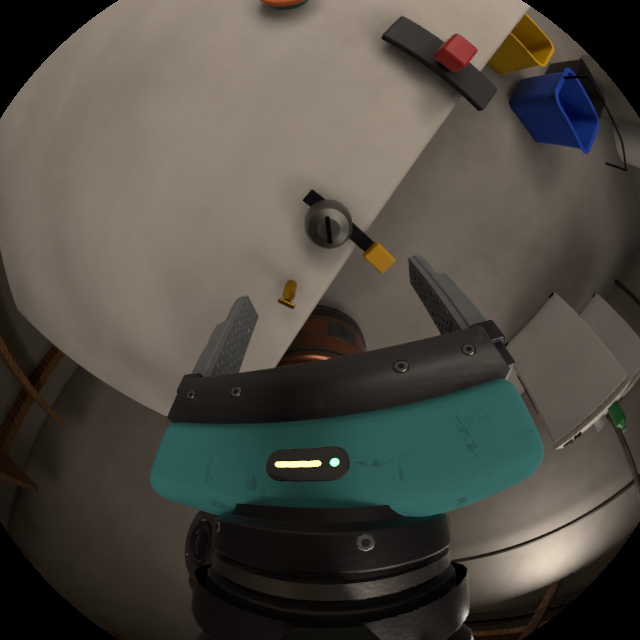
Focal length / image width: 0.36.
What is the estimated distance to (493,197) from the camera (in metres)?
0.835

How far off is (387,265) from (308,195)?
127 mm

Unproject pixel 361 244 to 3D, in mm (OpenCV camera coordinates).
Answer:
(51, -93, 267)

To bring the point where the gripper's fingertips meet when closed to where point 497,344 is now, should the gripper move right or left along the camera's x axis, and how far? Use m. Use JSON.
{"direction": "right", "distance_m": 0.060}

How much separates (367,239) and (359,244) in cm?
1.2

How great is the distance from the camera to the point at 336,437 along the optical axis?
0.047m

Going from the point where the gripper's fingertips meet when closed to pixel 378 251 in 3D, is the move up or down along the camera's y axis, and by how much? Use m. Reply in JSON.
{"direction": "up", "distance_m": 0.060}

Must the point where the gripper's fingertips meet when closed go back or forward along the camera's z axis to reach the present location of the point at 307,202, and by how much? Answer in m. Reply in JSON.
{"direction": "forward", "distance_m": 0.084}

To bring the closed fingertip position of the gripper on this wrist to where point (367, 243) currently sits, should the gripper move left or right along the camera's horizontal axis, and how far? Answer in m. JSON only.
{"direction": "right", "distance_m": 0.053}

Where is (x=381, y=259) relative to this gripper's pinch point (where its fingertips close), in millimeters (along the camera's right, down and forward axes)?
(69, -52, 112)

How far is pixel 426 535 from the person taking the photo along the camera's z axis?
0.083 feet

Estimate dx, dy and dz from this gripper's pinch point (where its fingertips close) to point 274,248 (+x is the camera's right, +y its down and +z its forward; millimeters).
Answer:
(-63, -69, 124)

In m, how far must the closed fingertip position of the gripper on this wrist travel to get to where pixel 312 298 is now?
0.170

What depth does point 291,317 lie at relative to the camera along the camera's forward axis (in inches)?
13.43

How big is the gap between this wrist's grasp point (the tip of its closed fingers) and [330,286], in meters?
1.074

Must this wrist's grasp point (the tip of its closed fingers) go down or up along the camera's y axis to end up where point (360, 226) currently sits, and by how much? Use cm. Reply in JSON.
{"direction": "up", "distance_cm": 9.1}

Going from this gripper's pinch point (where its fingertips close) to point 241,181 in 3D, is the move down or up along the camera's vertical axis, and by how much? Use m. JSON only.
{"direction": "up", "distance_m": 0.140}

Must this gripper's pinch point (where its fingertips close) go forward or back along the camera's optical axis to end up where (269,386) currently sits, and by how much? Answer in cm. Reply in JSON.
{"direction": "back", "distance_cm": 8.6}

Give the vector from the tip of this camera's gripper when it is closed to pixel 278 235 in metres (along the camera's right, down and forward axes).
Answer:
(-0.056, -0.082, 0.114)
